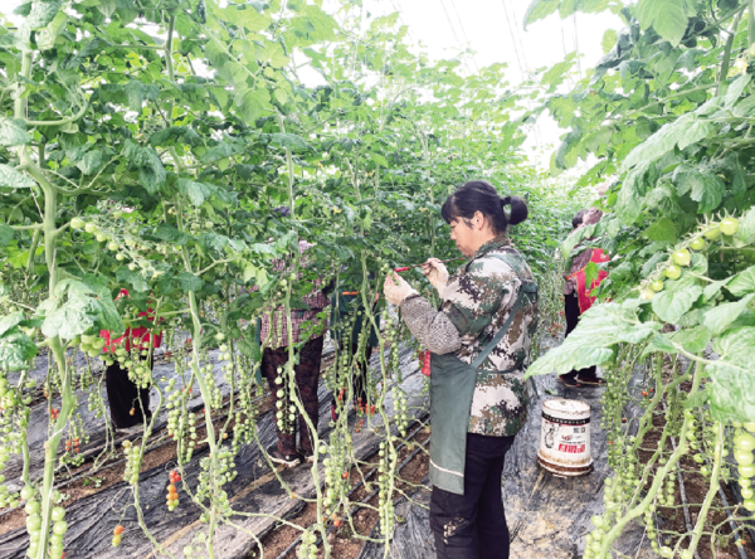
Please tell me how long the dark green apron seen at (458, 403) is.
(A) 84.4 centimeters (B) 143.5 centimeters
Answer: A
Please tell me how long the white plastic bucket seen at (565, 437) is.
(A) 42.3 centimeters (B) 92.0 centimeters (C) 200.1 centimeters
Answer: A
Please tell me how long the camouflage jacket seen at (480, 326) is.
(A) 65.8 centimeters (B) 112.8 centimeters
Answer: A
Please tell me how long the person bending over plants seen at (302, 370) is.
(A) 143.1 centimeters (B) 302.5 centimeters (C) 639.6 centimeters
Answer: A
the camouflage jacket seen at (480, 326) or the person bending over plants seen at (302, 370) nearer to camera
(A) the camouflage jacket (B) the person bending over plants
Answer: A
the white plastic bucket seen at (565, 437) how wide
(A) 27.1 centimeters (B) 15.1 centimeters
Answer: A
